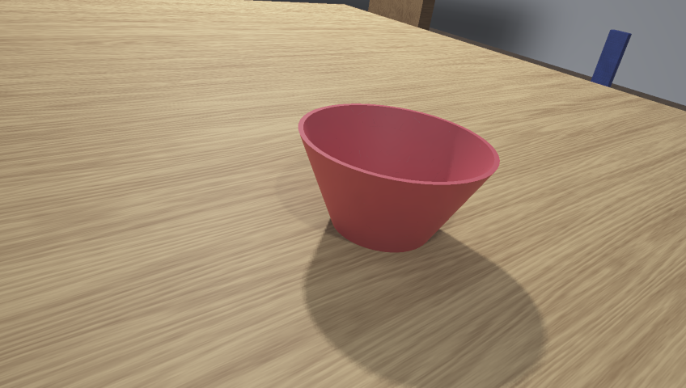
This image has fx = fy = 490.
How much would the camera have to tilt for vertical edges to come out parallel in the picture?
approx. 28 deg
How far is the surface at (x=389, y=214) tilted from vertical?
approx. 24 deg
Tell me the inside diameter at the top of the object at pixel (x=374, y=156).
approx. 102 mm
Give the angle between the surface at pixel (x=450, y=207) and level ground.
approx. 65 deg
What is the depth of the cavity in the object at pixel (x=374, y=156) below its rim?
approx. 49 mm
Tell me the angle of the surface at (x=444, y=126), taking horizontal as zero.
approx. 65 deg
